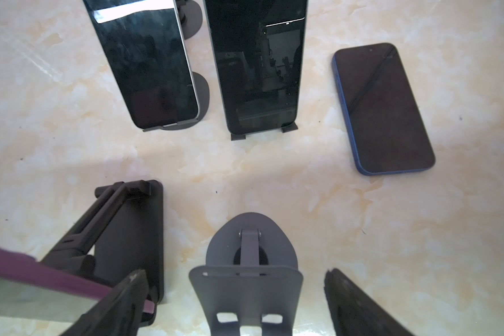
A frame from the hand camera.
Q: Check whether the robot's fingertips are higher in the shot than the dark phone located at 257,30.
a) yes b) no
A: b
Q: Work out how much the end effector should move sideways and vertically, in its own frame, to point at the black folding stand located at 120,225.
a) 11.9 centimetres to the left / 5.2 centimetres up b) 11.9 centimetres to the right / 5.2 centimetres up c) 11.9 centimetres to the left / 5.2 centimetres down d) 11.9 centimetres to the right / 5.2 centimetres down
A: c
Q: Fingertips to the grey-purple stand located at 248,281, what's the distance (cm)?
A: 0.8 centimetres.
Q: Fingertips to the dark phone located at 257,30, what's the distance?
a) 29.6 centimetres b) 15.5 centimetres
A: b
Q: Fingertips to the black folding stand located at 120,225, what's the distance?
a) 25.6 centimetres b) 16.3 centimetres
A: b
